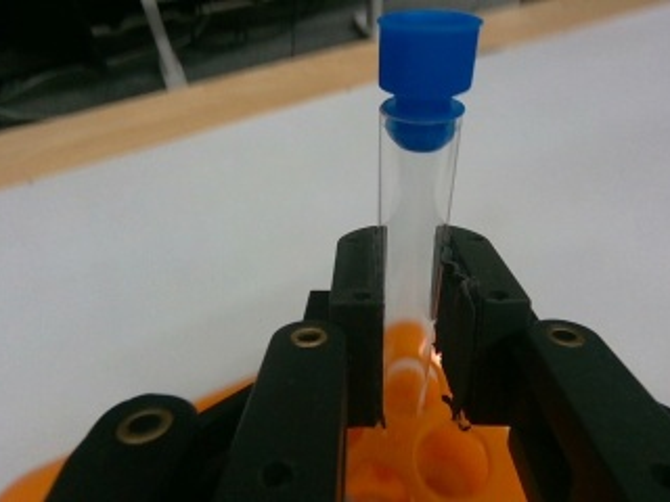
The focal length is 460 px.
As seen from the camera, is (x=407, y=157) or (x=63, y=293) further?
(x=63, y=293)

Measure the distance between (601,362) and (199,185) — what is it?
23.1 centimetres

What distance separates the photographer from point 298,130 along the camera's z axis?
0.939 feet

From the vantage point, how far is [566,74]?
1.040ft

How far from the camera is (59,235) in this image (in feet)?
0.779

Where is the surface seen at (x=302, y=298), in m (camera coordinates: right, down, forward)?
(-0.014, 0.021, 0.204)

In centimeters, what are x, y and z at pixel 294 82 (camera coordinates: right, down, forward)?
(-3.2, -13.3, 36.3)

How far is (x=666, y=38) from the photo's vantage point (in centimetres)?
34.6

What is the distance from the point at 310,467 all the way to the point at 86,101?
5.741 ft

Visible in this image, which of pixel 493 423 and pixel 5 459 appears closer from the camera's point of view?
pixel 493 423

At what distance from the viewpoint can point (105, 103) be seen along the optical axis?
59.28 inches

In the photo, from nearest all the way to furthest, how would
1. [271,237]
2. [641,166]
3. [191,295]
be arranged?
1. [191,295]
2. [271,237]
3. [641,166]

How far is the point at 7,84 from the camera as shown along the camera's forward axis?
1.608 m

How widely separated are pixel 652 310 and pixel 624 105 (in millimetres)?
169

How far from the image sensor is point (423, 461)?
95 millimetres

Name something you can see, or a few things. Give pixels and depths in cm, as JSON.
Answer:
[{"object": "tube", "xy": [419, 197], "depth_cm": 7.2}]

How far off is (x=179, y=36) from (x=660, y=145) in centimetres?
185.9

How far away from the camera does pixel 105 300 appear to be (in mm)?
209
